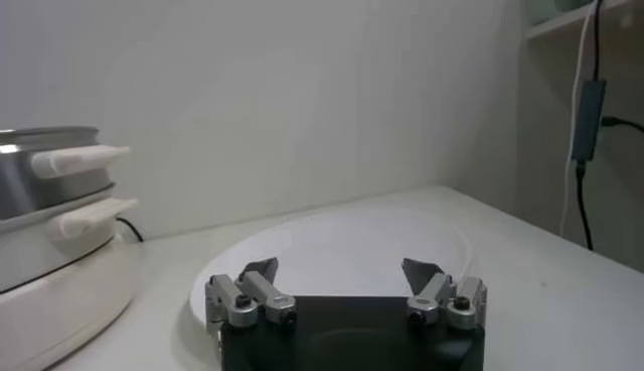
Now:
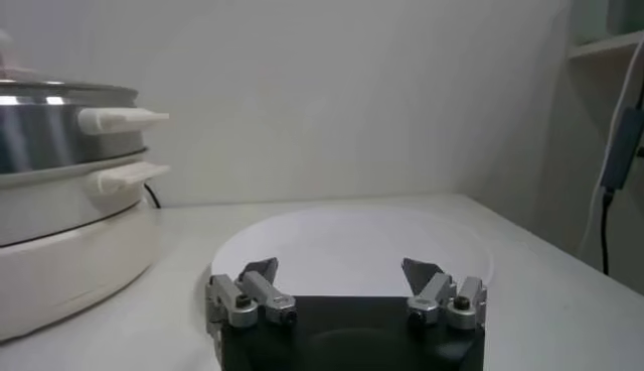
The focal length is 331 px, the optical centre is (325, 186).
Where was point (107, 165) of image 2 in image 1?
[69, 208]
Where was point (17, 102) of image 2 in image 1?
out of view
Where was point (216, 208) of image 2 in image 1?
[199, 232]
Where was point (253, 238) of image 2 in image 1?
[234, 259]
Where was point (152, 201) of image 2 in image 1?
[132, 235]
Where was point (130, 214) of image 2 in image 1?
[102, 253]
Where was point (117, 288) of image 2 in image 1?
[96, 331]
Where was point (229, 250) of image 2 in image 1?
[210, 275]
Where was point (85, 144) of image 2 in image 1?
[44, 189]
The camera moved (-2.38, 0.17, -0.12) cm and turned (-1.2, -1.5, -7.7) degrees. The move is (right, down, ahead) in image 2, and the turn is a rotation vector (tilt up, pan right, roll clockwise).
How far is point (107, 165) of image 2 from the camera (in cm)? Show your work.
Same point in image 1: (69, 208)
Lens distortion: small
With the camera's turn undone = (69, 208) rotated by (1.2, 1.5, 7.7) degrees = (82, 167)
Parallax in x = 82 − 107 = -25 px
Pixels from centre = 82 − 325 = -243 px
Depth = (focal length × move right − pixels from centre × move ahead) / parallax = (331 × (-2.38) − (-243) × (-0.12)) / (-25) = (-787.78 − 29.16) / (-25) = -816.94 / (-25) = 32.7 cm
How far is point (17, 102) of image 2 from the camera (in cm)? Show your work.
Same point in image 1: out of view, so can't triangulate
Depth by eye ≈ 26.7 cm
